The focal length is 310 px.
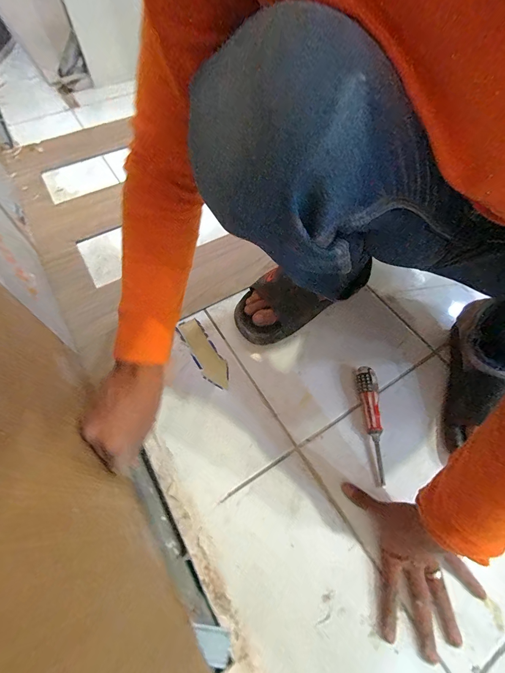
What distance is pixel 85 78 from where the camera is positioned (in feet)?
3.33

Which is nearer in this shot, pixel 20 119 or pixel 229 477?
pixel 229 477

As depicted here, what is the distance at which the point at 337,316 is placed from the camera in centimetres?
59.2

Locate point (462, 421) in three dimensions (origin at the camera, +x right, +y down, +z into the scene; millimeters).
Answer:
(311, 127, 458)

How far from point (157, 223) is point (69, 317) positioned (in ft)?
1.04

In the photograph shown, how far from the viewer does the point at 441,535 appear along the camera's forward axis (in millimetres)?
291

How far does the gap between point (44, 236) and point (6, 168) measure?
32.2cm

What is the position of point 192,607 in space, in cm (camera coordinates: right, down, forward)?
(-7.2, 32.4, 36.9)

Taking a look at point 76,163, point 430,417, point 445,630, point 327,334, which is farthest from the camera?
point 76,163

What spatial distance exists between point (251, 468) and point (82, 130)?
1.05 meters

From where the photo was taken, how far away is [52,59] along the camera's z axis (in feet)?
5.51

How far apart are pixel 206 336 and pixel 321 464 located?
0.28m

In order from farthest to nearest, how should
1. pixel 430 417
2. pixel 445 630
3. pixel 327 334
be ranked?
pixel 327 334
pixel 430 417
pixel 445 630

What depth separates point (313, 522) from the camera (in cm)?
41.9

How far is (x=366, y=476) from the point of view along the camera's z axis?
1.453 feet

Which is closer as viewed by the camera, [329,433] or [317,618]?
[317,618]

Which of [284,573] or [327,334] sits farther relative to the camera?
[327,334]

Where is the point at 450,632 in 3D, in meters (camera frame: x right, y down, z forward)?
(0.227, 0.340, 0.354)

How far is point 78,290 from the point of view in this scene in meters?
0.60

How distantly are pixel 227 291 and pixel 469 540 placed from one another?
49.6 centimetres

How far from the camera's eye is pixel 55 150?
857 millimetres

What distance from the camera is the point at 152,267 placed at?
1.206 ft

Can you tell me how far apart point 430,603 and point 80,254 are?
32.12 inches
